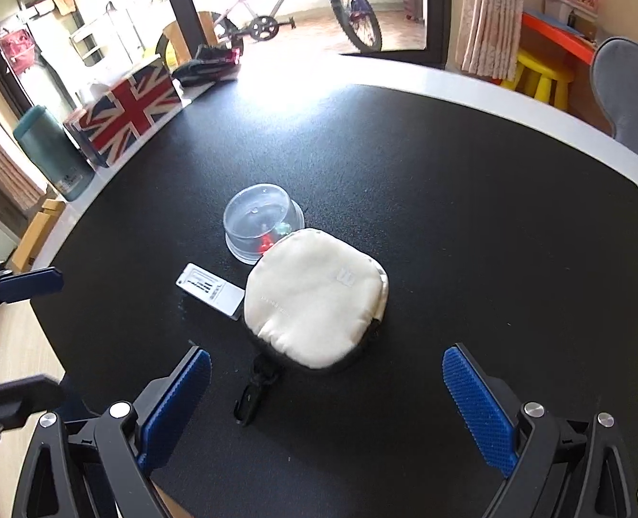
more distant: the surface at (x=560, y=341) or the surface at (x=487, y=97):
the surface at (x=487, y=97)
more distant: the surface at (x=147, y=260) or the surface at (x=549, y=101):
the surface at (x=549, y=101)
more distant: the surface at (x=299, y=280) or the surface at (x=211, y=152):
the surface at (x=211, y=152)
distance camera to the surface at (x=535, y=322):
148 mm
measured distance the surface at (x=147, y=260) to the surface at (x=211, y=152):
137 mm
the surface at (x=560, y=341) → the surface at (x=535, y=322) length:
24 mm
